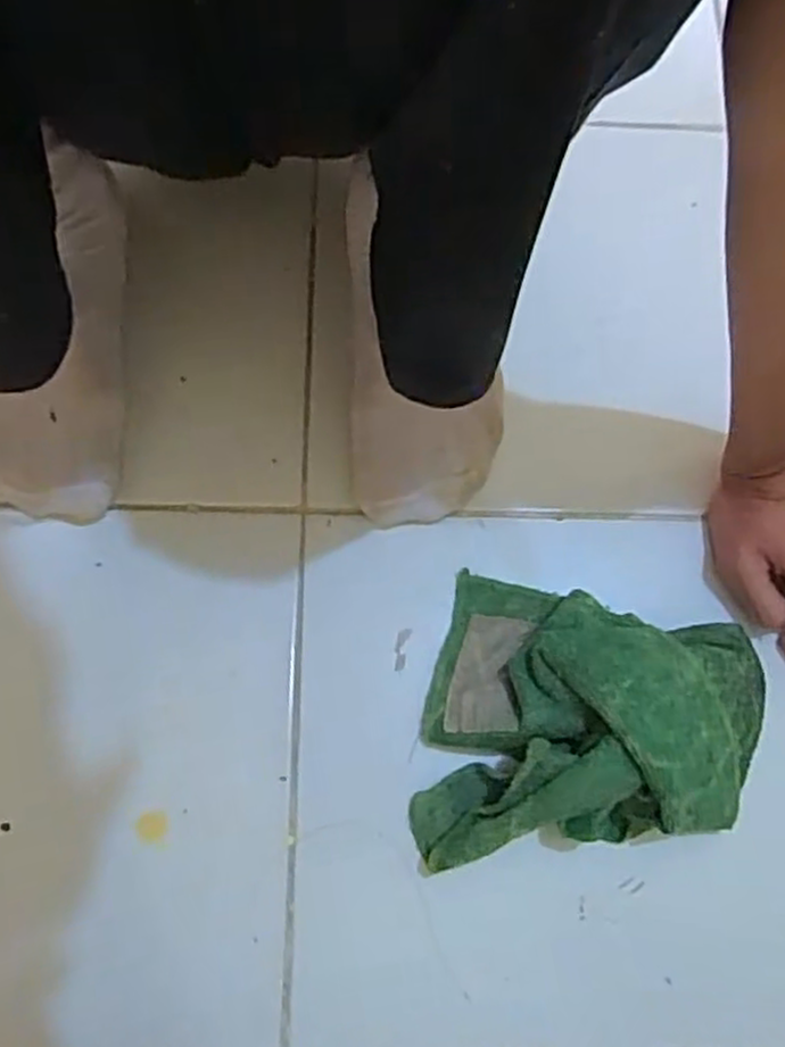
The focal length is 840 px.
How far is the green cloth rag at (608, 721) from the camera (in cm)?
45.2
